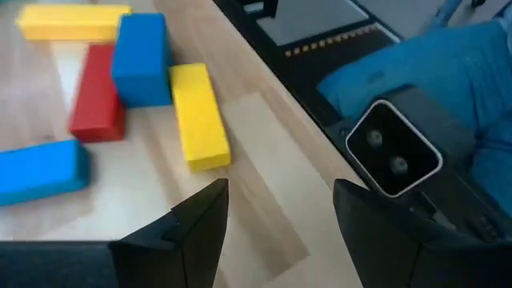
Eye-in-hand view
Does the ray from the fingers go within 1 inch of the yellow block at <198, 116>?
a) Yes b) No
b) No
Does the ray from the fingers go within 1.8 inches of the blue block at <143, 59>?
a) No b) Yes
a) No
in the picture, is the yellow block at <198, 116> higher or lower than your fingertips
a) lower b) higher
b) higher
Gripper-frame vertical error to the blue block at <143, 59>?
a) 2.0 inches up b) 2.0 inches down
a) 2.0 inches up
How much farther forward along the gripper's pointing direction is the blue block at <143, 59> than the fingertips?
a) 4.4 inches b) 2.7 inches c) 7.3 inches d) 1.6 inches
b) 2.7 inches
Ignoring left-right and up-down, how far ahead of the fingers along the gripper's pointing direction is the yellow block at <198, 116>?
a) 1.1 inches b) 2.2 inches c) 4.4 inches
b) 2.2 inches
